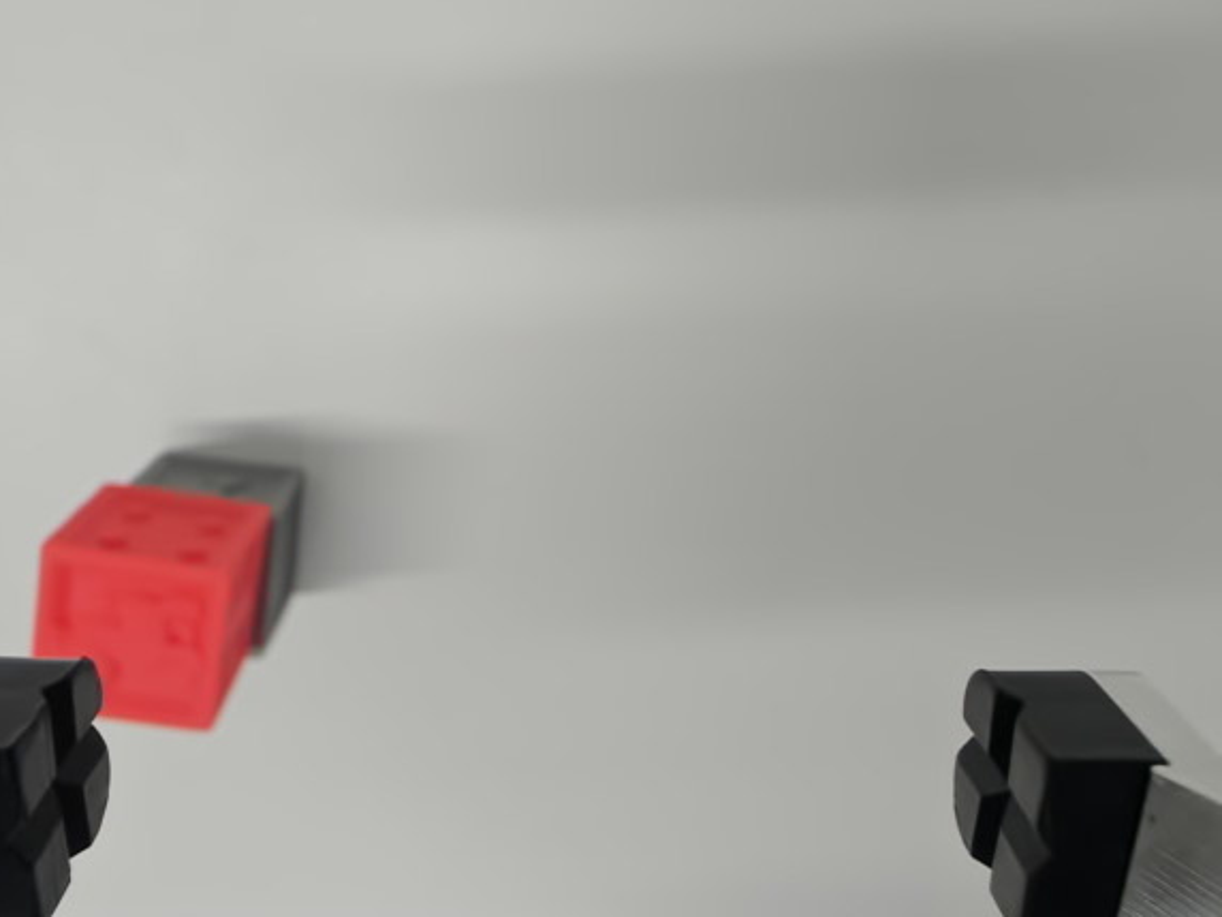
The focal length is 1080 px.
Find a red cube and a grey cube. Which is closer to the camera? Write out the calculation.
Red cube: pixel (150, 576), depth ≈ 31.6 cm
Grey cube: pixel (184, 469), depth ≈ 40.3 cm
Depths: 31.6 < 40.3
Closer: red cube
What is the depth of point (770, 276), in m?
0.406
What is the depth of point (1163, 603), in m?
0.440
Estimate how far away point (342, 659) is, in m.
0.437
